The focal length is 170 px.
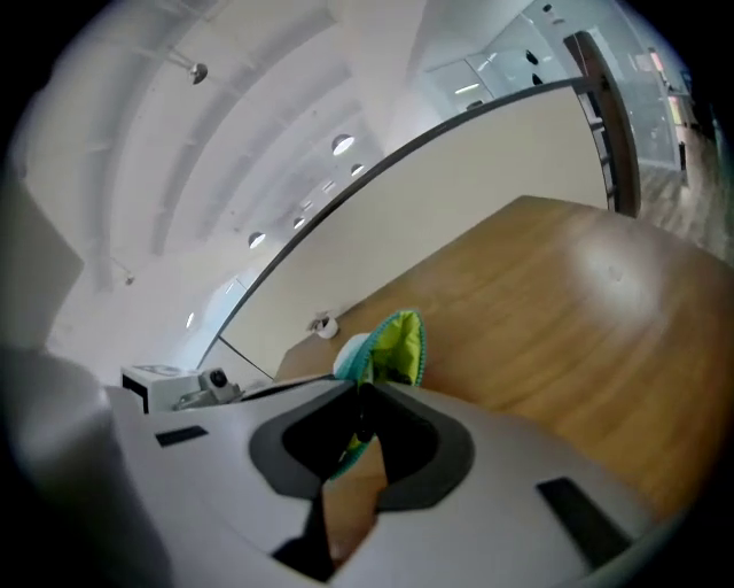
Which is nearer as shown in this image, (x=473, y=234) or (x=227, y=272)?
(x=473, y=234)

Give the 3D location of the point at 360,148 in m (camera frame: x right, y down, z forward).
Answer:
(-0.217, -3.710, 3.644)

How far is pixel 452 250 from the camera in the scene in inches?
16.09

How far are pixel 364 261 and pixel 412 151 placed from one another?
1.037ft

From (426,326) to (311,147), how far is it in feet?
15.780

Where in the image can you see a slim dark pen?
(365, 423)

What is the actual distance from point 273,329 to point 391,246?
538mm

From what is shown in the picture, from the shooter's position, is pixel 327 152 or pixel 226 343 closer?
pixel 226 343

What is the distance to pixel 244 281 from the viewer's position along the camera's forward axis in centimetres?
452.9

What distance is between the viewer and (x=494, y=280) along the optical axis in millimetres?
253

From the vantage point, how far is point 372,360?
119 millimetres

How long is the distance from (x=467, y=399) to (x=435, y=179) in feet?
1.521

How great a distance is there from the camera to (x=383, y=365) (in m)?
0.121

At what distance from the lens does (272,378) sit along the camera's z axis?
31.37 inches

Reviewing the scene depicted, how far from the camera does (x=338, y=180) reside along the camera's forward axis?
4261 mm

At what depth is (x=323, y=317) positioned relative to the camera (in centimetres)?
46.9

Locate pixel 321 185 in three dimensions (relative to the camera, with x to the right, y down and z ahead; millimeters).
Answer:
(-1320, -3029, 4264)

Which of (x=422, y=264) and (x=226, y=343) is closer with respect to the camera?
(x=422, y=264)
